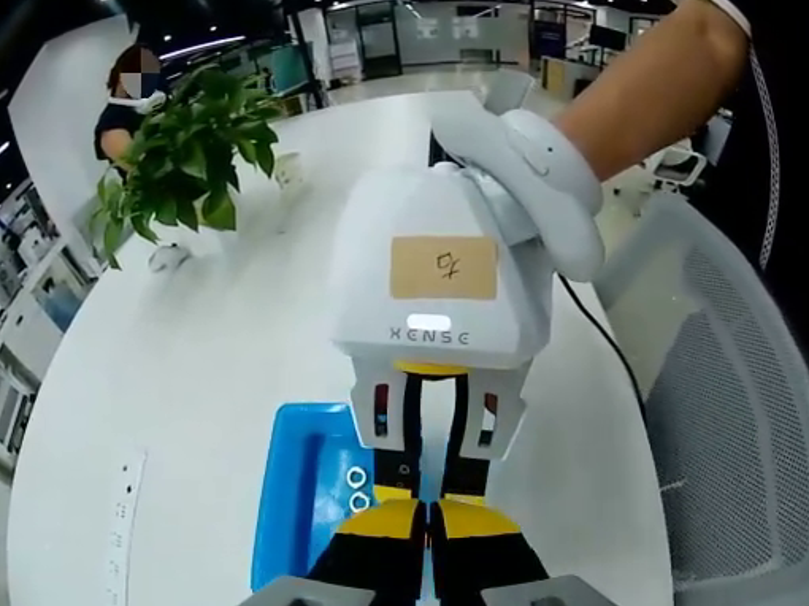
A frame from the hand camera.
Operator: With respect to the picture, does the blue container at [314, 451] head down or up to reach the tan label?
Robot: up
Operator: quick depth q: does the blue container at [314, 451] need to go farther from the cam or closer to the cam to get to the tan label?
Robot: closer
